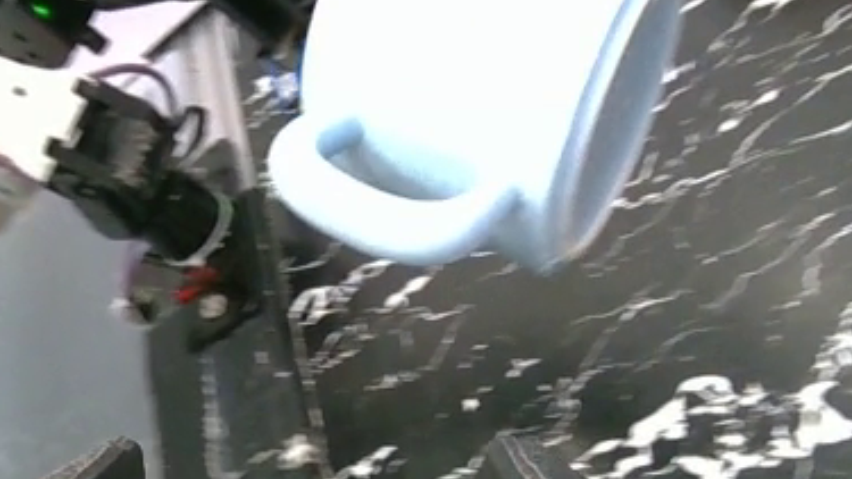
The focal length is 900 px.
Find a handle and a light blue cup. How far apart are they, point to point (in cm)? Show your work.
Handle: at (398, 230), depth ≈ 22.4 cm
Light blue cup: at (489, 44), depth ≈ 23.0 cm
Gap in the image plane ≈ 5.5 cm
Depth gap = 23.0 − 22.4 = 0.6 cm
Distance = √(gap in the image plane² + depth gap²) = √(5.5² + 0.6²) = 5.5 cm
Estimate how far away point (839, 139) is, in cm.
42.0
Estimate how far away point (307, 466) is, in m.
0.536
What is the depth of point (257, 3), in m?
0.320
